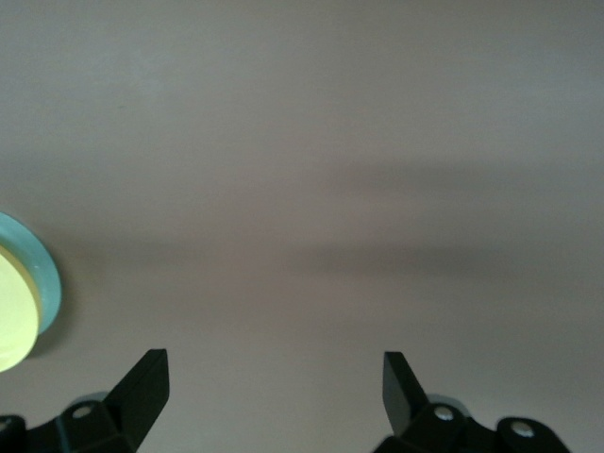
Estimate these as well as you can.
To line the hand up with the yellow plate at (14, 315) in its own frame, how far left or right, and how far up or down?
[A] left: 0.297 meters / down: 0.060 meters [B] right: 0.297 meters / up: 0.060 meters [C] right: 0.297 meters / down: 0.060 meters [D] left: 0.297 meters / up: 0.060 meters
A

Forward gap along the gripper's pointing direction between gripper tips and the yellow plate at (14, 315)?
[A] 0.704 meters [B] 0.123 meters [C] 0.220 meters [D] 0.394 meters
C

